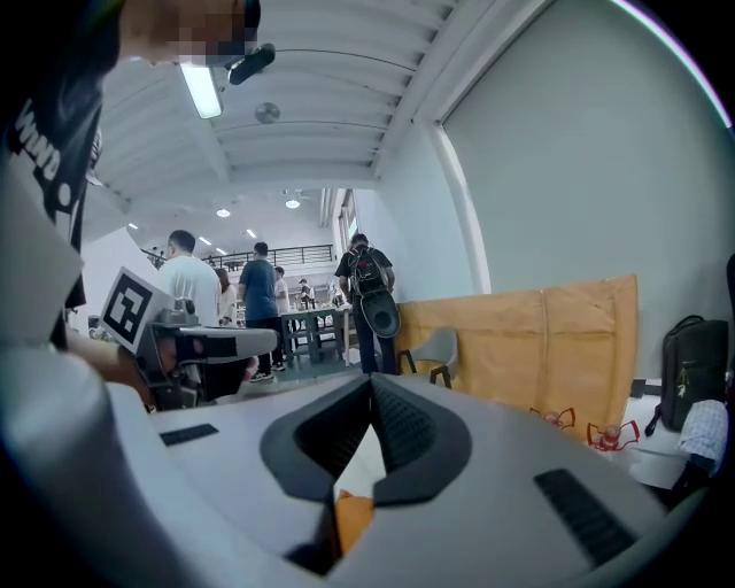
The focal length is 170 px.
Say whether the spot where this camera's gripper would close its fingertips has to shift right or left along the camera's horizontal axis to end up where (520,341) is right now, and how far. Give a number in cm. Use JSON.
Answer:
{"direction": "right", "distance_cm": 78.6}

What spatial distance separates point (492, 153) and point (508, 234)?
1.943 feet

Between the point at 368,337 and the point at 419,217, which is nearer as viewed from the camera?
the point at 419,217

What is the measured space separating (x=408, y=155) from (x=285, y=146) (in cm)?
140.9

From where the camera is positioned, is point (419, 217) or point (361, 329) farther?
point (361, 329)

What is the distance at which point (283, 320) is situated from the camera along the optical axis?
2296 millimetres

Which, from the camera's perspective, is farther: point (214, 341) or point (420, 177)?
point (420, 177)

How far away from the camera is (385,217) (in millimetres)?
2222

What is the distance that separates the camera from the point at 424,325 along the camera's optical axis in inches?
60.64

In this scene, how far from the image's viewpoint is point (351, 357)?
230.3cm

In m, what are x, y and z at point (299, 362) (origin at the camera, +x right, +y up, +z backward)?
(-1.061, -1.136, -2.384)

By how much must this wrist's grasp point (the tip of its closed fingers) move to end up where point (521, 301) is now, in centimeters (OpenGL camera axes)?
(76.8, -1.8, -58.8)

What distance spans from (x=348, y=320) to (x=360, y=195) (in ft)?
7.908

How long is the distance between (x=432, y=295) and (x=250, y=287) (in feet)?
6.912

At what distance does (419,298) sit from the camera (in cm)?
166.3

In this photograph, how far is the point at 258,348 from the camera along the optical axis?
0.155m

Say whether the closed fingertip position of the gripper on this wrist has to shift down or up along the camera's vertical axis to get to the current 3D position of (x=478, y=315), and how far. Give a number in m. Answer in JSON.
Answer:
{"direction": "down", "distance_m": 0.122}

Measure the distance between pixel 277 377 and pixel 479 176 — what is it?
113.92 inches

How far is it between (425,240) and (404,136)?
1.204m

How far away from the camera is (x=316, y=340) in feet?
7.972

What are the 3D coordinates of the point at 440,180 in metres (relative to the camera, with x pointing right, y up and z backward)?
(0.560, 0.841, -1.180)

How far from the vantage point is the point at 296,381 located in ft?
5.714

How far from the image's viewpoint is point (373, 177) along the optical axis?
2.194m

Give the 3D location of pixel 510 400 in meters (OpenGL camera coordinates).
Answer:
(0.813, -0.652, -0.722)

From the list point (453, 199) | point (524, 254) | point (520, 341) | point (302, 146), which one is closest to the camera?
point (520, 341)

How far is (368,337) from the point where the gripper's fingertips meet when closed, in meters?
1.673

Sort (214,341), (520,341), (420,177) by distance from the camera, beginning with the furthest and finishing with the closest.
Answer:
(420,177), (520,341), (214,341)
